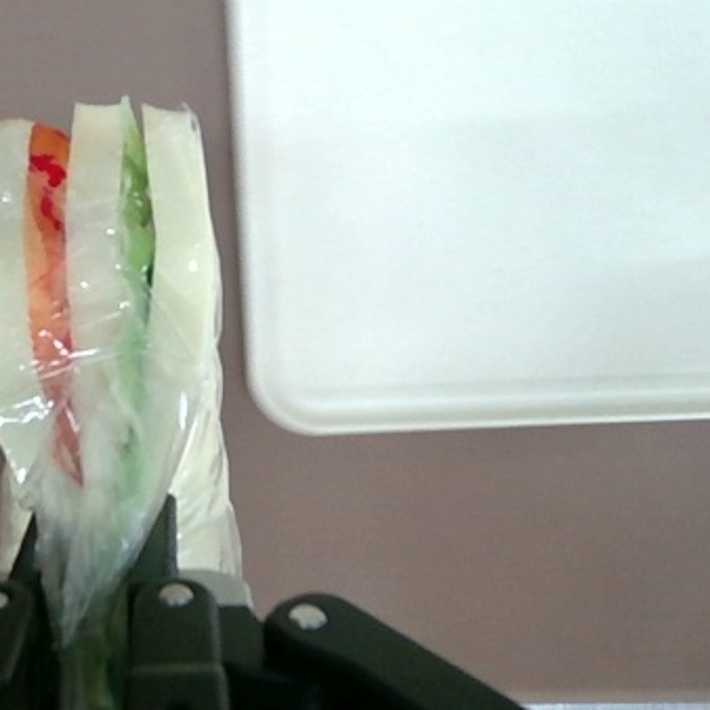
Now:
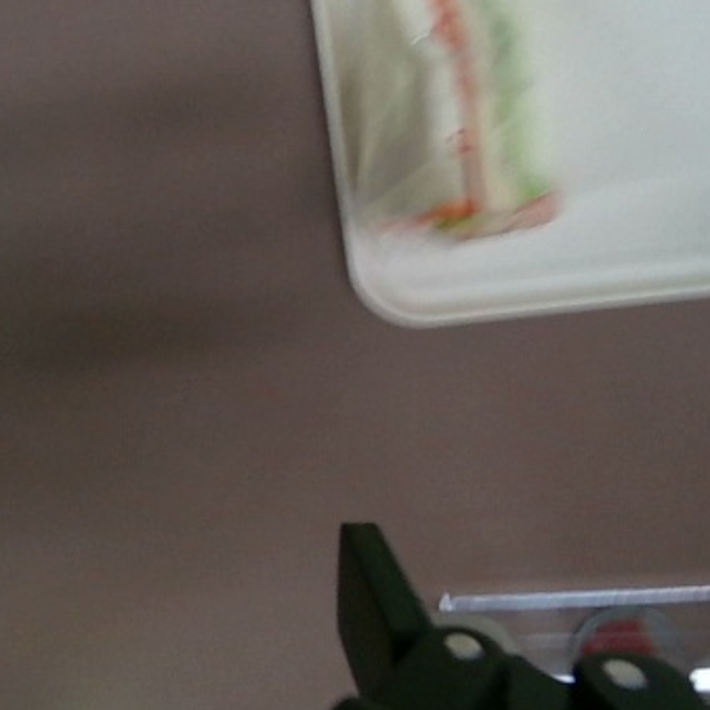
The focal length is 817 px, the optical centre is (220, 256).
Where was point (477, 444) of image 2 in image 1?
[356, 553]
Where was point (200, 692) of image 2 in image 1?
out of view
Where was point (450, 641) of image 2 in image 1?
on the gripper
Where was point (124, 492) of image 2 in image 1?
out of view
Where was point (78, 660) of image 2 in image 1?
out of view
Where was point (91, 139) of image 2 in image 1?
hidden
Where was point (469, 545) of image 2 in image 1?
hidden
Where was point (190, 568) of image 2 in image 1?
hidden
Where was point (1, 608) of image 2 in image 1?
out of view
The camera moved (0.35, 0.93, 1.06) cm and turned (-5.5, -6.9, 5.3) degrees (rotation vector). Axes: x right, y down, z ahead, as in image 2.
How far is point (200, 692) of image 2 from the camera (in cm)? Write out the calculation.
Match in image 1: out of view, so can't triangulate
Depth by eye ≈ 49.9 cm
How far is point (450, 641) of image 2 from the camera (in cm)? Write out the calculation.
Match in image 1: it moves with the camera, so can't triangulate
Depth by eye ≈ 10.5 cm
